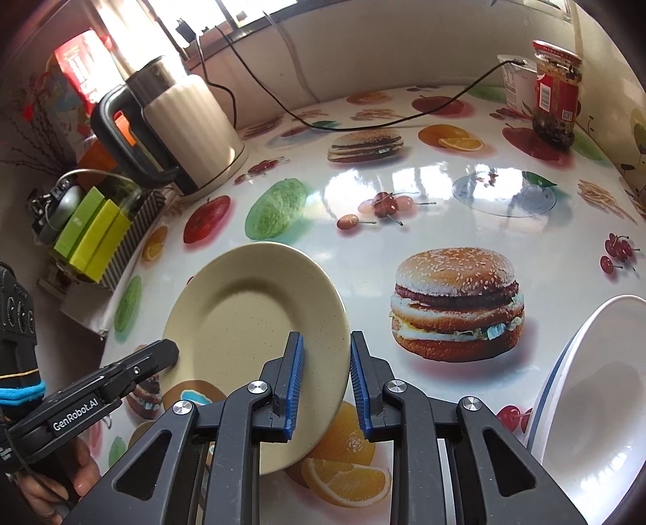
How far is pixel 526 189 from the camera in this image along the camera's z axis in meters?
0.16

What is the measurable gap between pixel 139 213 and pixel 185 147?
19.7cm

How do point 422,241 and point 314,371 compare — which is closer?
point 314,371

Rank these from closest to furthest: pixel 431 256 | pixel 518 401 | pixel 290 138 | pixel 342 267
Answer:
pixel 518 401 < pixel 431 256 < pixel 342 267 < pixel 290 138

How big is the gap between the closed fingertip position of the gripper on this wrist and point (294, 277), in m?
0.04

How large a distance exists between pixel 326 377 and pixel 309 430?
0.088 feet

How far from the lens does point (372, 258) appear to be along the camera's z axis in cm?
18.5

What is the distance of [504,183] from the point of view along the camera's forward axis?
0.577ft

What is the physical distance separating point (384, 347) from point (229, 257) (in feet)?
0.40

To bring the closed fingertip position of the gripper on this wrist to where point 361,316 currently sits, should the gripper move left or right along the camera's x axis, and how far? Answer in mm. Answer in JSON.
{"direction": "right", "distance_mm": 25}

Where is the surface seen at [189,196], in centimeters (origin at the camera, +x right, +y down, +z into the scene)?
(-21.2, -12.5, 34.3)

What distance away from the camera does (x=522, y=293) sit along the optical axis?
0.13 meters

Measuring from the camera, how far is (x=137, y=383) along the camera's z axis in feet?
0.38

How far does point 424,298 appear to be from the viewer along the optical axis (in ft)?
0.51

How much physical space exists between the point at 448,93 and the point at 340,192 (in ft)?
1.02

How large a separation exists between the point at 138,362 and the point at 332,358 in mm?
124

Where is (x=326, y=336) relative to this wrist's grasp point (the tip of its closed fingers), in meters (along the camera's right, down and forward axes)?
(0.001, -0.006, -0.011)

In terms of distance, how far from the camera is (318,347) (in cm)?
11.8

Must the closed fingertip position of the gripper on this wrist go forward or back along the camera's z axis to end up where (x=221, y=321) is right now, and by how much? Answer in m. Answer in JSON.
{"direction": "forward", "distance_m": 0.028}

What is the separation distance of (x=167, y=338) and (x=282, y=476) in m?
0.13

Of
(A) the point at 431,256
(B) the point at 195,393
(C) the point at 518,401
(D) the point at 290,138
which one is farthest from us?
(D) the point at 290,138

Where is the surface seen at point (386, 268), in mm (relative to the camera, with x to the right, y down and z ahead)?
(46, -4, 176)

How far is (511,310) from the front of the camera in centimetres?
12.7

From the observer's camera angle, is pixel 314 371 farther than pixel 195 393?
No

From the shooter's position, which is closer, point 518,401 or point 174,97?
point 518,401

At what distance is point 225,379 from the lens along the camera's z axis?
13.7 cm

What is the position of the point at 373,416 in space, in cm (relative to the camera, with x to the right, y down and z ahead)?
(1.6, 4.5, 6.8)
